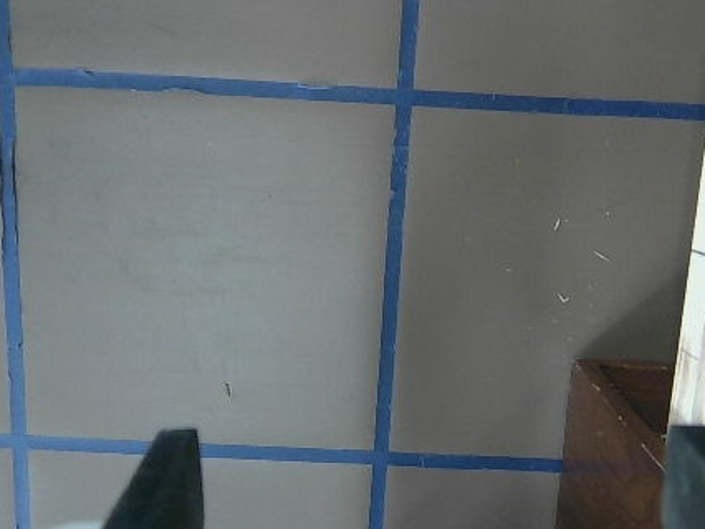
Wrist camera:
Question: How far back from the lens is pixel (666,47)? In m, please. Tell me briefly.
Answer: The depth is 0.452 m.

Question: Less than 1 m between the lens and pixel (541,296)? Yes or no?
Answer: Yes.

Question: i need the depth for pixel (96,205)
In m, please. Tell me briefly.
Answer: Pixel (96,205) sits about 0.483 m away.

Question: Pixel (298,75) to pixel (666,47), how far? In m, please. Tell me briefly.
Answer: Roughly 0.220 m in a straight line.

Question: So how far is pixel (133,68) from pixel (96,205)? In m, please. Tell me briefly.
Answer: Looks like 0.087 m.

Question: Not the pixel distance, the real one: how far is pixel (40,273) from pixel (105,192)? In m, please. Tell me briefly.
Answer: Roughly 0.068 m.

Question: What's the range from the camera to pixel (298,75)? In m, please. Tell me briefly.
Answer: It's about 0.461 m away.

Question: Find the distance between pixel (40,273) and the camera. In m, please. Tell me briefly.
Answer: Approximately 0.493 m.

